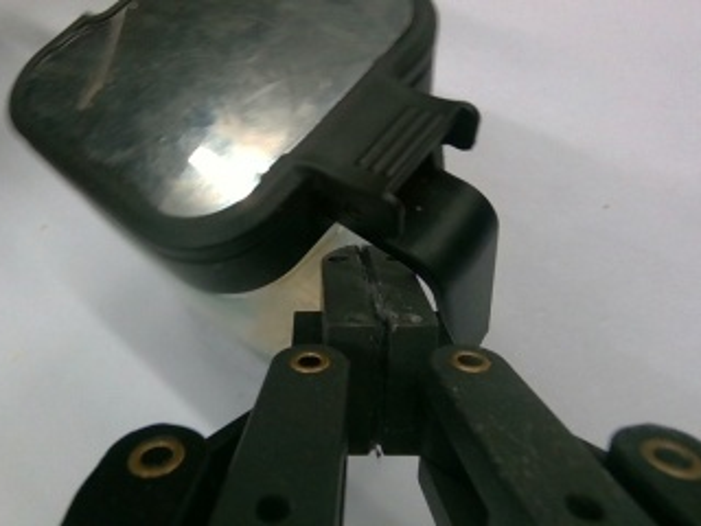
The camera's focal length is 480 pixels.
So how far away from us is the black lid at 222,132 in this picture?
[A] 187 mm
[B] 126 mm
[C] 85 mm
C
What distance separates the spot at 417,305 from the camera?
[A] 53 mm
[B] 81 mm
B
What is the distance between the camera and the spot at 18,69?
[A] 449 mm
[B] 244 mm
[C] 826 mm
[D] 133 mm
B
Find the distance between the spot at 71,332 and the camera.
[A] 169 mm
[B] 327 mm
A
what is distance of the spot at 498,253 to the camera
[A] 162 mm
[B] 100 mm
A
